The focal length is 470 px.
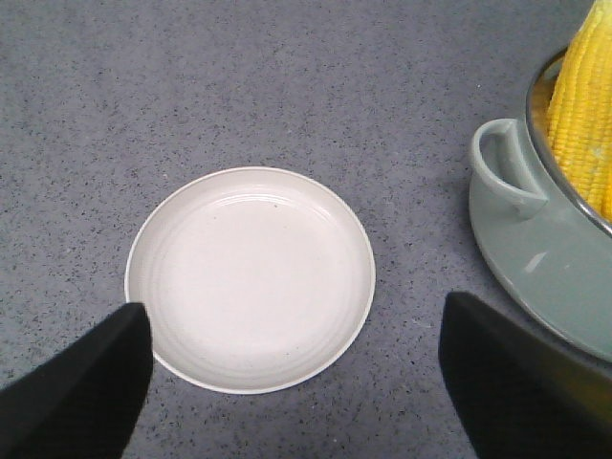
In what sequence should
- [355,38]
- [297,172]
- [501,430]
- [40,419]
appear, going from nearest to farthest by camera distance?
[40,419] → [501,430] → [297,172] → [355,38]

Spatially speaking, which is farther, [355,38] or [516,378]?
[355,38]

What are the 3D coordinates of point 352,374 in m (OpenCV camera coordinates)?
(0.045, 0.124, 0.360)

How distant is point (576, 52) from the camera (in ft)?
1.114

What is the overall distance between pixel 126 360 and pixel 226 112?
1.392ft

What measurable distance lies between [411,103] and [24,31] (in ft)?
1.511

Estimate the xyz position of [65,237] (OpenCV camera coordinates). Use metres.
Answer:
(-0.196, 0.024, 0.416)

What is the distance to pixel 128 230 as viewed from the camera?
42.0cm

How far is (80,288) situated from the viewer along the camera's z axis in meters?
0.391

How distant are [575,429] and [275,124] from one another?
1.471 ft

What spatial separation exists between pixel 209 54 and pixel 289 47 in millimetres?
94

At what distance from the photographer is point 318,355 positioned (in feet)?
1.143

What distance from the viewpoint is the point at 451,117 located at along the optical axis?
1.679 feet

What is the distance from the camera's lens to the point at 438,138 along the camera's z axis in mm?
495

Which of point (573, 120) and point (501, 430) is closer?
point (501, 430)

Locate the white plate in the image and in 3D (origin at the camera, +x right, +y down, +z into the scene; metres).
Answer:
(249, 277), at (-0.035, 0.056, 0.391)

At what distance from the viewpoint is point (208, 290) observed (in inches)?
15.13

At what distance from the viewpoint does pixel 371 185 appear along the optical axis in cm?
45.9
